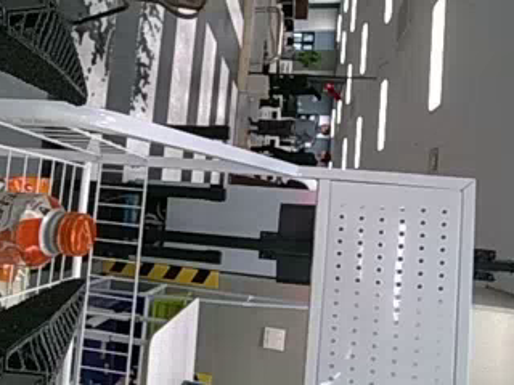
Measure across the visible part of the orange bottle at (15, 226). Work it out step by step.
True size ≈ 6.2 cm
Endpoints: (13, 266), (17, 193)
Size in pixels = sqrt((17 - 13)^2 + (266 - 193)^2) = 73 px
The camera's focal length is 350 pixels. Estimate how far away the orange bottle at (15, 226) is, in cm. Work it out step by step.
Distance = focal length * true size / size in pixels = 350 * 6.2 / 73 = 29.7 cm
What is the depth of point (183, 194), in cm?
175.2
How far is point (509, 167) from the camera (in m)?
2.512
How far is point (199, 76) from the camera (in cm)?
425.1
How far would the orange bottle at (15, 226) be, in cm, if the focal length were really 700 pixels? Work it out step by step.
Distance = focal length * true size / size in pixels = 700 * 6.2 / 73 = 59.5 cm
